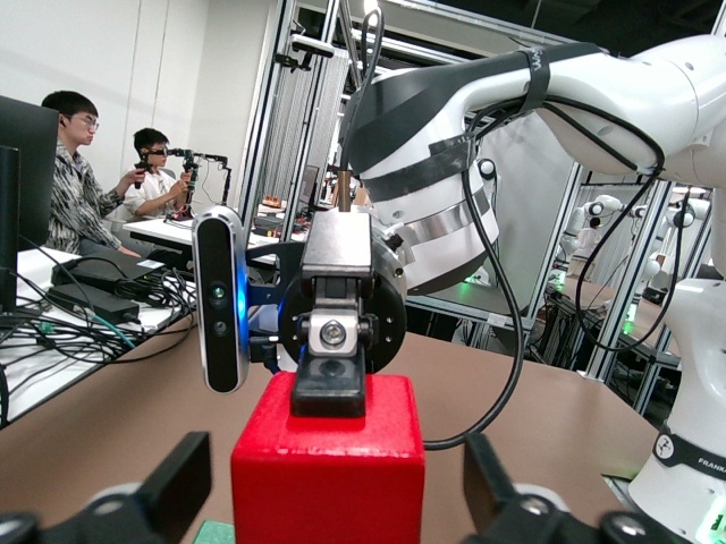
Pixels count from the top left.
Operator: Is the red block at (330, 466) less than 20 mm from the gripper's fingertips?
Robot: No.
